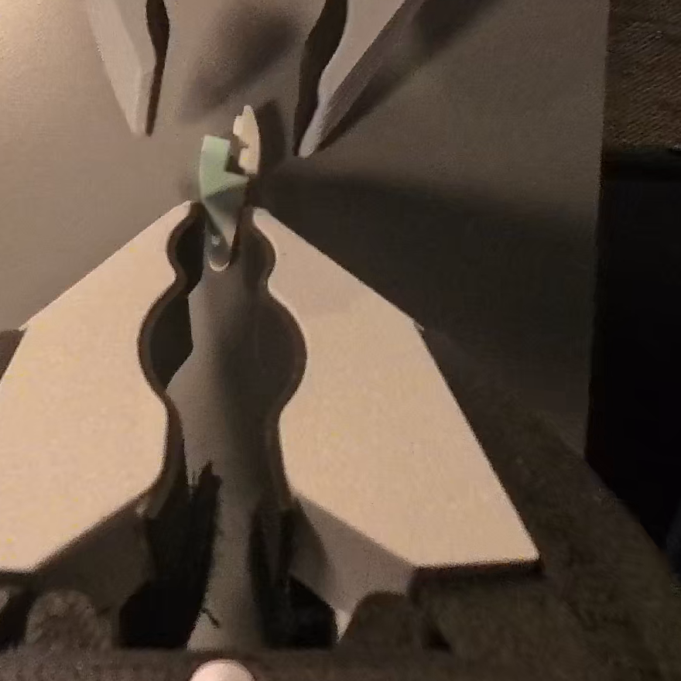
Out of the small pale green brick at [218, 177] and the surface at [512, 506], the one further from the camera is the small pale green brick at [218, 177].
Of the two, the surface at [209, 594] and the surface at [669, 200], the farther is the surface at [669, 200].
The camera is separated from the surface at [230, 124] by 15.2 cm.
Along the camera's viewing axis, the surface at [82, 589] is 6.4 cm out.
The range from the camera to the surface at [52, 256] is 14.4 cm.
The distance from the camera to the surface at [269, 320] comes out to 10.5 cm.
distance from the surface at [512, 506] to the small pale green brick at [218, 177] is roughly 9.9 cm
